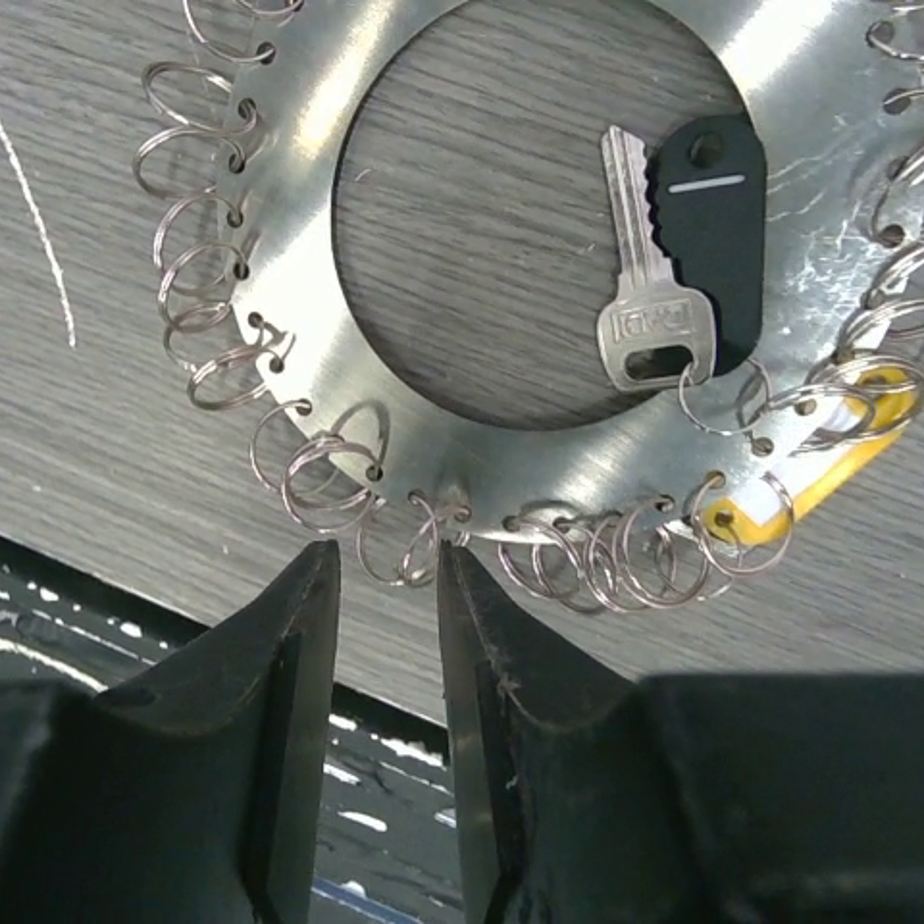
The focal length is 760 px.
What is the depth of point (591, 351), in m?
0.163
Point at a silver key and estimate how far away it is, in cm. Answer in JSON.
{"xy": [653, 289], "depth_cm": 15.4}
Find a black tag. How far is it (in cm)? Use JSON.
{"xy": [715, 203], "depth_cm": 14.7}
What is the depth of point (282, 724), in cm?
7.9
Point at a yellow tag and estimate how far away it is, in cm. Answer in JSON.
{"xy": [813, 464], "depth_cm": 15.8}
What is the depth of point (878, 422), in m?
0.153
